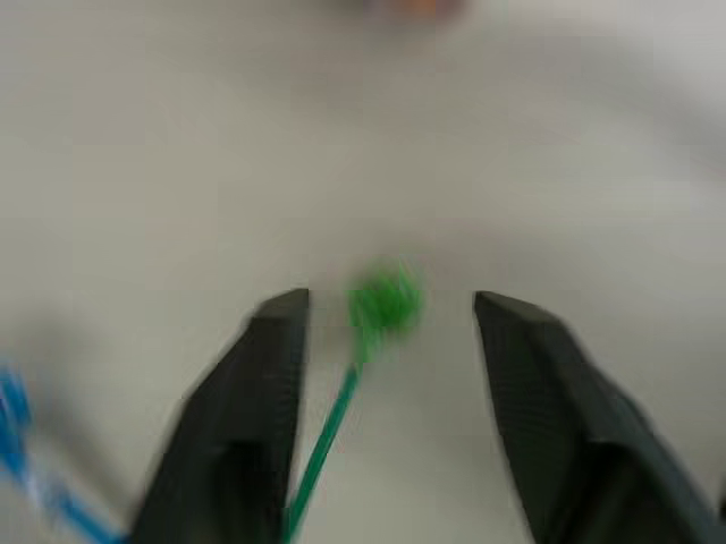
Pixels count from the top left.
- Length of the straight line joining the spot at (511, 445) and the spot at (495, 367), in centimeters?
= 1.6
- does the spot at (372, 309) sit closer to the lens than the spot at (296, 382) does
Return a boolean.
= false
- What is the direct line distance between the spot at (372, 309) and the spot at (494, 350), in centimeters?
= 5.4
